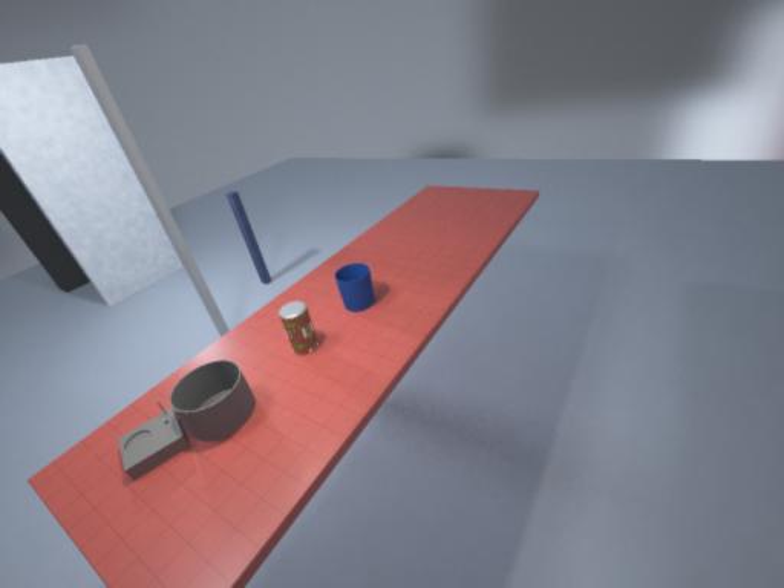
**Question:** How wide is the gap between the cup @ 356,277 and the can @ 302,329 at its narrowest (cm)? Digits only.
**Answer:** 12.8

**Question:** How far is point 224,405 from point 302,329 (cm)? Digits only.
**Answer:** 23.8

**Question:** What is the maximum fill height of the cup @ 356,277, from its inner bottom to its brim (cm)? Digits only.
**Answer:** 10.1

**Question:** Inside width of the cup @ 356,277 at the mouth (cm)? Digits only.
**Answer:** 9.5

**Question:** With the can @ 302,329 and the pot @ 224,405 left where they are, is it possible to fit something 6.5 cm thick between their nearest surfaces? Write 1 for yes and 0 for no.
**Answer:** 1

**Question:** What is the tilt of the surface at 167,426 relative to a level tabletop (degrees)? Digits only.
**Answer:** 1

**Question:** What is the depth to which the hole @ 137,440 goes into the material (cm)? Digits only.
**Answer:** 0.6

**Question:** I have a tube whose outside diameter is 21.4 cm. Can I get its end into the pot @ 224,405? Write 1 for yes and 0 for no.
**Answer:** 0

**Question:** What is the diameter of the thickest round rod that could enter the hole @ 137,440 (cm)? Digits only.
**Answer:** 4.9

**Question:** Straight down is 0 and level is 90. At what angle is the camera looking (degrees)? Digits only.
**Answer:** 57

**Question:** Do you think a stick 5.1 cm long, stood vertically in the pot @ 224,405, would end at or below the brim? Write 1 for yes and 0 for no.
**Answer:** 1

